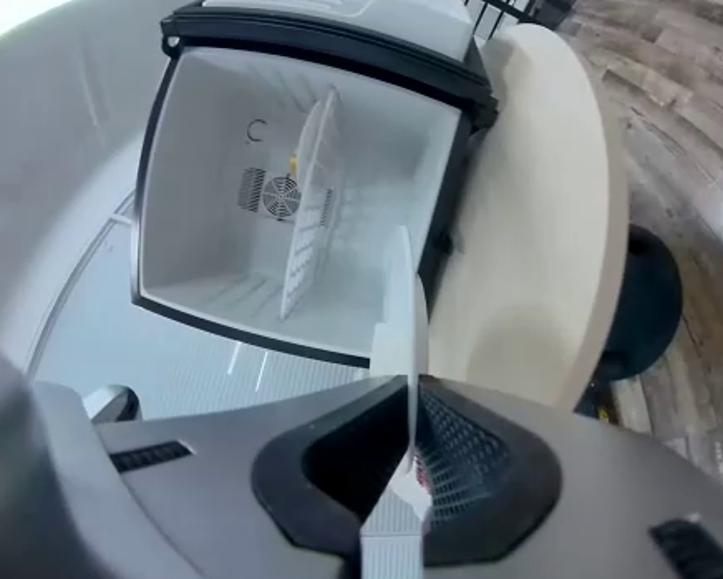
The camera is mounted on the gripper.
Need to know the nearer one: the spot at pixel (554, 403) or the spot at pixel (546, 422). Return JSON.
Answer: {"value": "spot at pixel (546, 422)"}
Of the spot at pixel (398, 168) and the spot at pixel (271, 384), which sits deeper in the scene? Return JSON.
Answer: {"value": "spot at pixel (271, 384)"}
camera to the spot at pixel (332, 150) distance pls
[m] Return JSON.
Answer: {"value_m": 0.389}
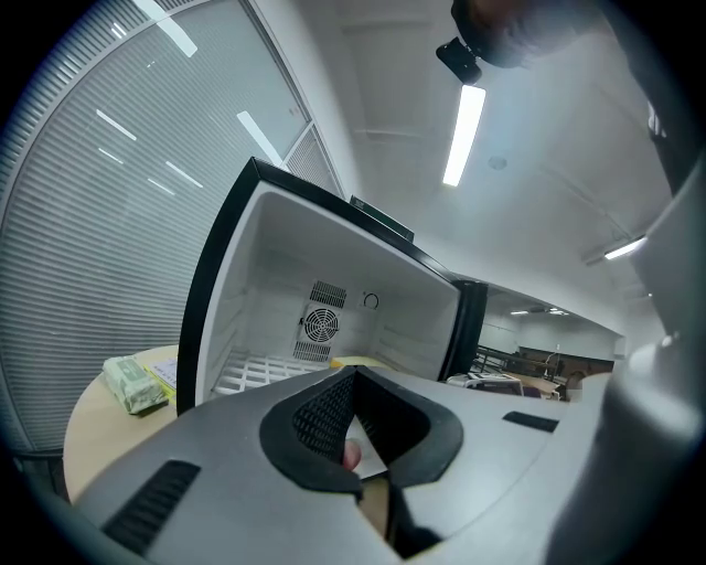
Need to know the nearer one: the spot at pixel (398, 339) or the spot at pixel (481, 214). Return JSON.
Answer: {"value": "spot at pixel (398, 339)"}
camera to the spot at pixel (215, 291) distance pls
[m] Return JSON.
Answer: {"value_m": 0.125}
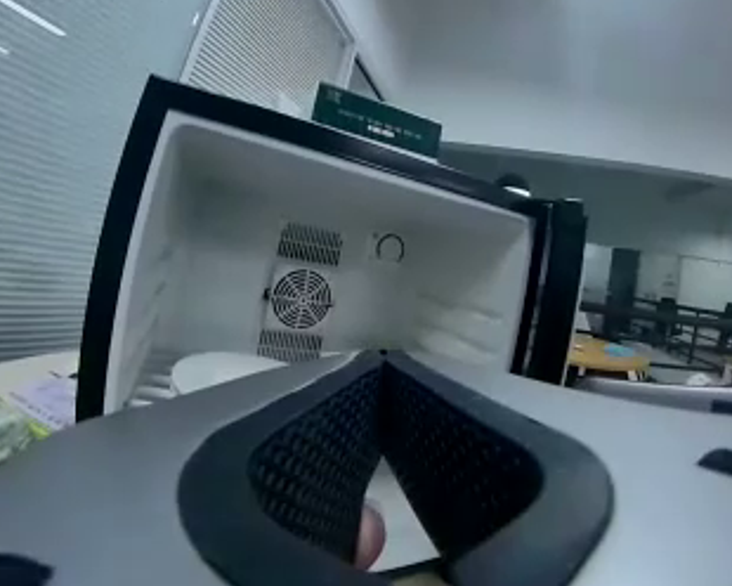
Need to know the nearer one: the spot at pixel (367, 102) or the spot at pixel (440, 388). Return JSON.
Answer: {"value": "spot at pixel (440, 388)"}
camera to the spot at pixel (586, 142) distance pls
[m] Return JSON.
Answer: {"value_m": 2.258}
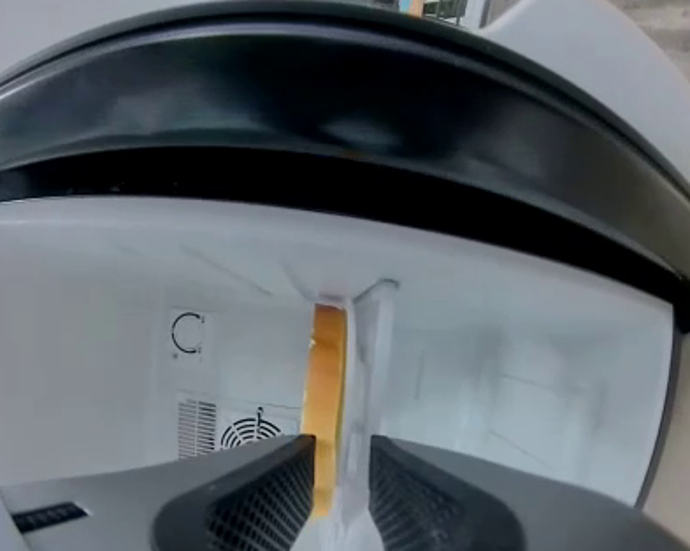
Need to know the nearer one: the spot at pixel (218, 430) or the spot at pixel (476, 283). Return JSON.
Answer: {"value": "spot at pixel (476, 283)"}
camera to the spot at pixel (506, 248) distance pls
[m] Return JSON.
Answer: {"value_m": 0.091}
